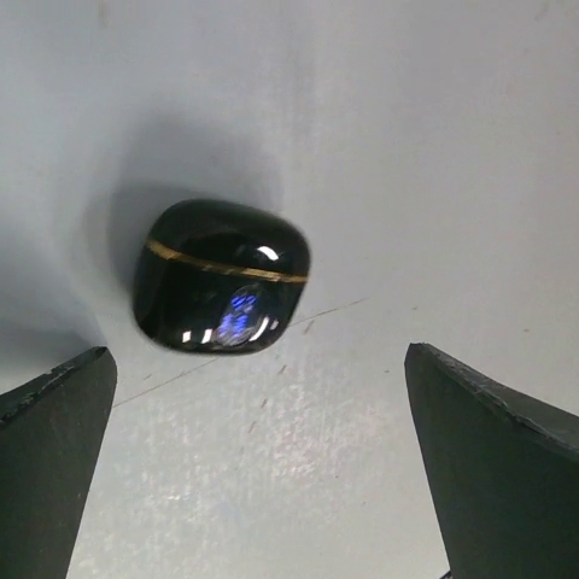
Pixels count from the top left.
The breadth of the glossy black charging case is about 1.9 inches.
